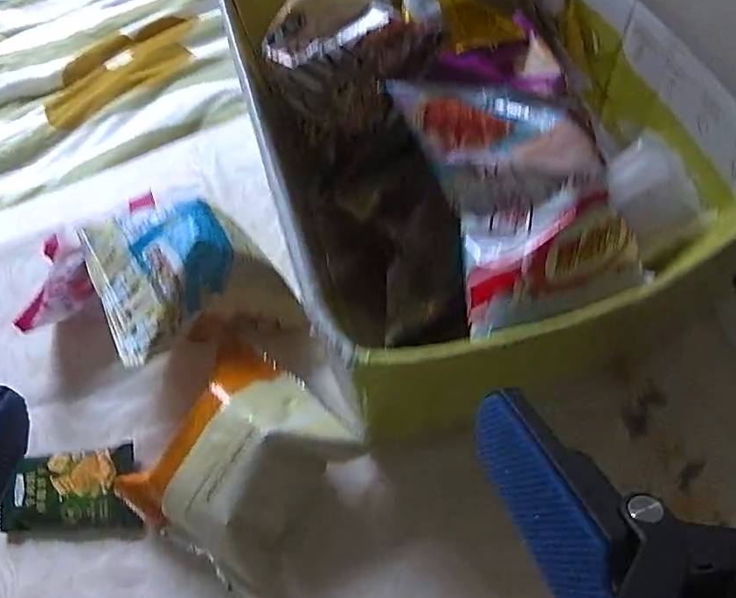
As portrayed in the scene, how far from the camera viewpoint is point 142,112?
0.63 metres

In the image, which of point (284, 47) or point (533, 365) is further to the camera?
point (284, 47)

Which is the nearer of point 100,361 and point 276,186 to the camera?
point 276,186

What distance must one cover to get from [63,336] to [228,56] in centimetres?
51.2

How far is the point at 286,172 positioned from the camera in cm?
24.1

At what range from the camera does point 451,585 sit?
0.24 m

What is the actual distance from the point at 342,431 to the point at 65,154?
0.59m

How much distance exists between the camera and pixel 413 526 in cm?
25.7

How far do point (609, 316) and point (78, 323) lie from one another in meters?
0.31

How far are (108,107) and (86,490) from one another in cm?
55.7

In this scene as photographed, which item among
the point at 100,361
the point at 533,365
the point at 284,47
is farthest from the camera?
the point at 100,361

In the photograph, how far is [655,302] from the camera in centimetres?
19.0

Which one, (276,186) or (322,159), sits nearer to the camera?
(276,186)

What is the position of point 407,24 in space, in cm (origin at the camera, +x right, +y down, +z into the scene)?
(2.4, -12.7, 22.9)

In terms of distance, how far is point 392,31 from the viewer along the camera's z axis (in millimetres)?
229

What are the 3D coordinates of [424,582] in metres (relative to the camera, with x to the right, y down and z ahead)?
(0.035, 0.141, 0.241)

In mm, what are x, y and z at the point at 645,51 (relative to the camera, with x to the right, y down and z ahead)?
(184, -144, 279)

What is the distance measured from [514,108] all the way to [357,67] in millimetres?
78

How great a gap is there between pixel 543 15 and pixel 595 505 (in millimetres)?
385

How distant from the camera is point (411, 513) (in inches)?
10.23

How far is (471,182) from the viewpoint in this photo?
20.5 centimetres

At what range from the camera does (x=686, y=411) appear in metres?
0.27

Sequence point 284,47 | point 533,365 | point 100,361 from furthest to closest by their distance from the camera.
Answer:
point 100,361, point 284,47, point 533,365
